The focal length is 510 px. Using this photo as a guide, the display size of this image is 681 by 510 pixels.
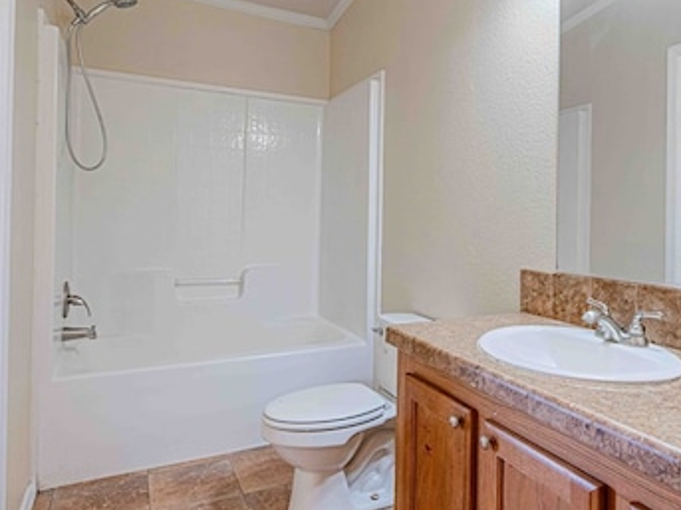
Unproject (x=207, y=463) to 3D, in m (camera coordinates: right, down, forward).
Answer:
(-0.57, 0.93, 2.46)

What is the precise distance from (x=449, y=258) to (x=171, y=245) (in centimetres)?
185

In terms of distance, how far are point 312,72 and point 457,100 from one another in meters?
1.62

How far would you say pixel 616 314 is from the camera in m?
1.32

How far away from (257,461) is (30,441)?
2.91 ft

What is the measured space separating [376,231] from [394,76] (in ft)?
2.68

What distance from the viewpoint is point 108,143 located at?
3010 mm

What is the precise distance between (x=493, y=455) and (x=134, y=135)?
2.74 metres

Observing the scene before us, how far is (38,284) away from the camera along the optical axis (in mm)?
2124

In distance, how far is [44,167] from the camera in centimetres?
205

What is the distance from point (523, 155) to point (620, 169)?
0.37 meters

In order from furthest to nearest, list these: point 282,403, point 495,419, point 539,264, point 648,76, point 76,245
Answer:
point 76,245
point 282,403
point 539,264
point 648,76
point 495,419

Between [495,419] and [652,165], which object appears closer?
[495,419]

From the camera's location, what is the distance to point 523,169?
5.49 ft

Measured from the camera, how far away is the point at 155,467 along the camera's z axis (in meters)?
2.43

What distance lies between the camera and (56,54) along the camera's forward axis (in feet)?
6.76

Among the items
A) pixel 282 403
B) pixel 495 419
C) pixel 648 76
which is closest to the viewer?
pixel 495 419

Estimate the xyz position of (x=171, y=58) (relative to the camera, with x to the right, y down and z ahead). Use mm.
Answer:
(-964, -1166, 3031)

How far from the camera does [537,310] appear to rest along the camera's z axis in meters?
1.61

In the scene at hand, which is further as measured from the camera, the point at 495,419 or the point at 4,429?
the point at 4,429

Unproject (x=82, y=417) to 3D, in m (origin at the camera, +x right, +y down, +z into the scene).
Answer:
(-1.04, 0.66, 2.31)

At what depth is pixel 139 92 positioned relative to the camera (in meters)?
3.03

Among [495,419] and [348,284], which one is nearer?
[495,419]
